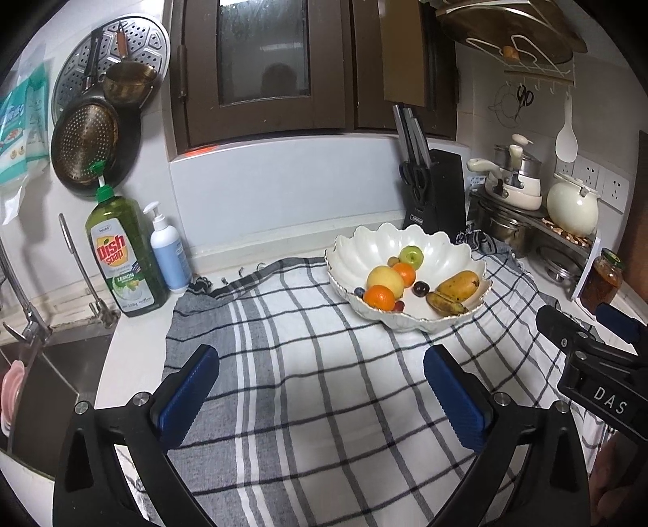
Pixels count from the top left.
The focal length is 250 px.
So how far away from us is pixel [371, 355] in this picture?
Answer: 32.0 cm.
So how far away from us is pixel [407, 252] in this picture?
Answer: 45.1 cm.
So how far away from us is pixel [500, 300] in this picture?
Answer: 38.9 cm.
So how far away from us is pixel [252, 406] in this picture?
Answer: 25.9 cm.
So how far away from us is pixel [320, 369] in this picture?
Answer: 30.5 cm.
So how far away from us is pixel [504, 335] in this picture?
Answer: 31.9 cm.
